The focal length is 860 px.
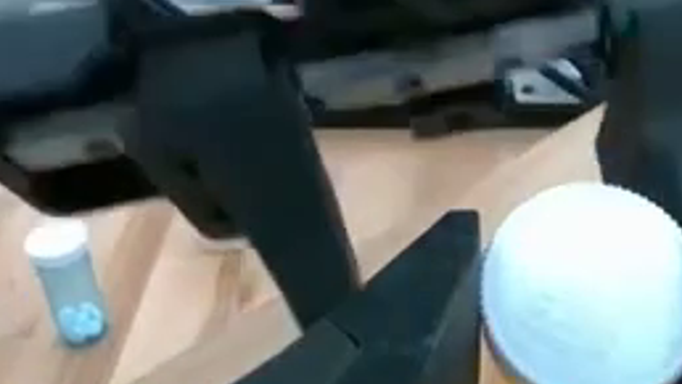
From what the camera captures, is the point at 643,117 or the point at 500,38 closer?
the point at 643,117

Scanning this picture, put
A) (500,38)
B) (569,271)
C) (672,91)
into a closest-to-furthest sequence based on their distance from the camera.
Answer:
1. (569,271)
2. (672,91)
3. (500,38)

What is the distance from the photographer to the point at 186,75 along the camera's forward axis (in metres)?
0.152

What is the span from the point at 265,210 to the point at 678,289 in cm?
7.4

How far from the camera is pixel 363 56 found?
166 mm

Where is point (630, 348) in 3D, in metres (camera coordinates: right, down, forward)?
(0.032, 0.017, 0.092)

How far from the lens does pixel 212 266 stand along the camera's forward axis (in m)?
0.493

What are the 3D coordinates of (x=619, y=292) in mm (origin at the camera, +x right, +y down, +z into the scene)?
(31, 11, 94)

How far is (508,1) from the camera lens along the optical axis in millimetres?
157

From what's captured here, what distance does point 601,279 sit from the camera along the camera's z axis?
9.5cm

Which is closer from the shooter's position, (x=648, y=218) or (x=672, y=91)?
(x=648, y=218)

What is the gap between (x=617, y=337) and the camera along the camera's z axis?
93 millimetres

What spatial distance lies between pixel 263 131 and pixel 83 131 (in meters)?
0.039

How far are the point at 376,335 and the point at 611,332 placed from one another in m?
0.034

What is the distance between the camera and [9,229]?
0.532 m

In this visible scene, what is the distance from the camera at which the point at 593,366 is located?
0.303ft

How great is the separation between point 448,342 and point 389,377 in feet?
0.039

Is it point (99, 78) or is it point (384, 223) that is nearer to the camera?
point (99, 78)

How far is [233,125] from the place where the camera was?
0.147m

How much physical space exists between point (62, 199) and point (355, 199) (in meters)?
0.345

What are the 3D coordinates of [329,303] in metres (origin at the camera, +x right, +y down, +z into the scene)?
(-0.001, 0.018, 0.147)

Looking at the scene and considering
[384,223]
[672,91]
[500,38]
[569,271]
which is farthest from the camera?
[384,223]

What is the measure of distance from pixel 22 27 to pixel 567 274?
105mm
